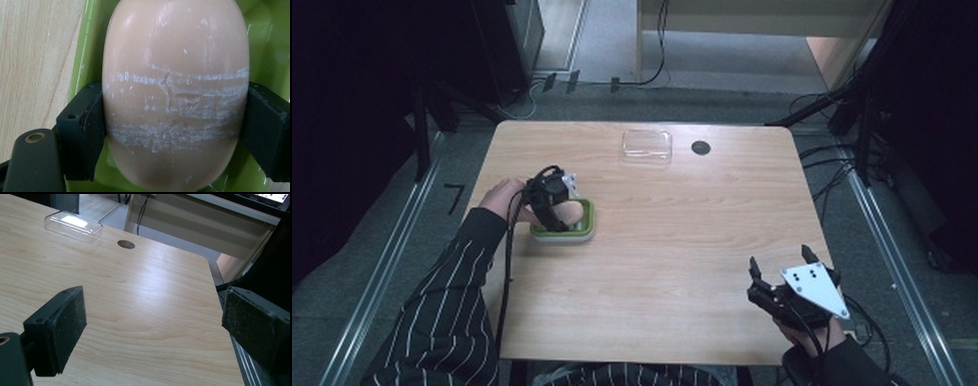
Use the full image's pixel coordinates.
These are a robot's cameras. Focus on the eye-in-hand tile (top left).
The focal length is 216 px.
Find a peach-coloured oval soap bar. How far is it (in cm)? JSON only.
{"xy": [176, 47], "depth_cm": 6.7}
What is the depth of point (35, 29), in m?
0.126
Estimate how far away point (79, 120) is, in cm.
6.6
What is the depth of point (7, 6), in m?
0.126
